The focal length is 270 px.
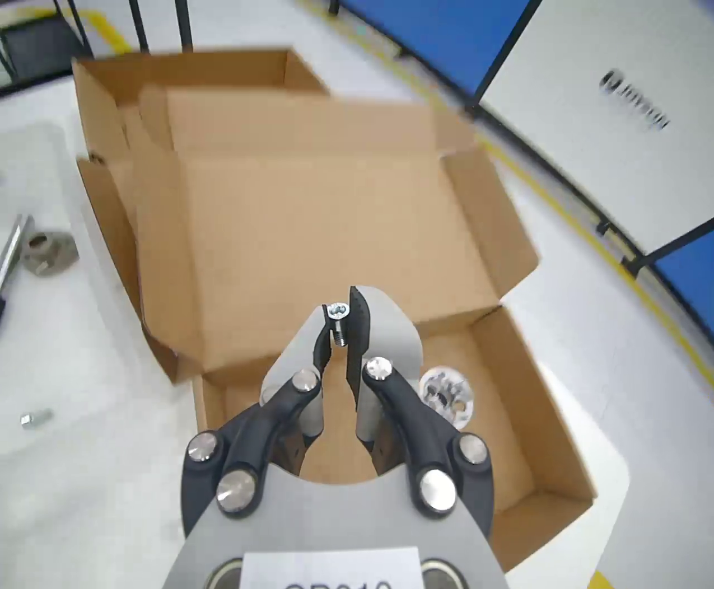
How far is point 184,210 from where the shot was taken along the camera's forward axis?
0.744 ft

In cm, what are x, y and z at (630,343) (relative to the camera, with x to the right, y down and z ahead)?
(127.3, 23.2, 120.9)

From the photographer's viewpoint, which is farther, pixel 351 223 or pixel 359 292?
pixel 351 223

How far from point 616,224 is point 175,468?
2121mm

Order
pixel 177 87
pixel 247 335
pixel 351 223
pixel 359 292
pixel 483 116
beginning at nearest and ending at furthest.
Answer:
pixel 359 292, pixel 247 335, pixel 351 223, pixel 177 87, pixel 483 116

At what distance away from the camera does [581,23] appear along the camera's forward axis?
1141 millimetres

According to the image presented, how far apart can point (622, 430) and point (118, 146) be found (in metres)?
1.649

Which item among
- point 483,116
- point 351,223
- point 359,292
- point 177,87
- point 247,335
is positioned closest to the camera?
point 359,292

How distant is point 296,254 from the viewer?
243 mm

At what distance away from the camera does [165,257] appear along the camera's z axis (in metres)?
0.190

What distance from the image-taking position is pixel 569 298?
1.226 metres

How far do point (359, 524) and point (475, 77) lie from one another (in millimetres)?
2220

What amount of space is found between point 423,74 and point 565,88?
38.78 inches

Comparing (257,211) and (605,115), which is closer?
(257,211)

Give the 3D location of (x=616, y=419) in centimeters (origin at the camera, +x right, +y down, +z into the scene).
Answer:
(100.6, 48.7, 100.2)

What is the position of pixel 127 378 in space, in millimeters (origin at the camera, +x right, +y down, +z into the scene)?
(-208, 77, 231)

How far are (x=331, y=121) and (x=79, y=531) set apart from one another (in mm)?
430

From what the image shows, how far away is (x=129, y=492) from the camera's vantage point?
0.199 m

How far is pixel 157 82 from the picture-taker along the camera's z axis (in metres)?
0.376

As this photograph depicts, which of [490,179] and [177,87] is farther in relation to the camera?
[177,87]

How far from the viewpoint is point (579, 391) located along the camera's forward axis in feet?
3.302

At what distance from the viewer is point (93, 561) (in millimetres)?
174

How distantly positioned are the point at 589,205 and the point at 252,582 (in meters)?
2.138
